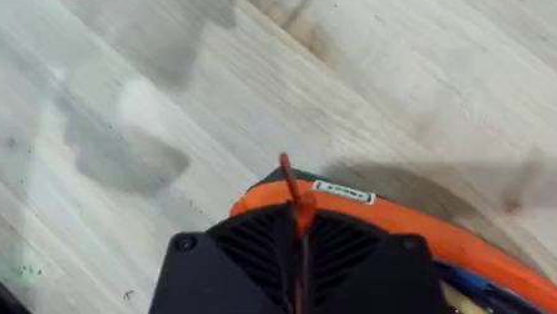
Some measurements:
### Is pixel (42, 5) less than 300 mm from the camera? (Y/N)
N

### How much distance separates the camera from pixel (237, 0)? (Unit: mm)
about 339 mm

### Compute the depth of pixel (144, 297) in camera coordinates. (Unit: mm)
about 341 mm

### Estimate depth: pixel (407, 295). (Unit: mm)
about 131 mm

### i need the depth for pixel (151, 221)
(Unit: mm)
about 343 mm

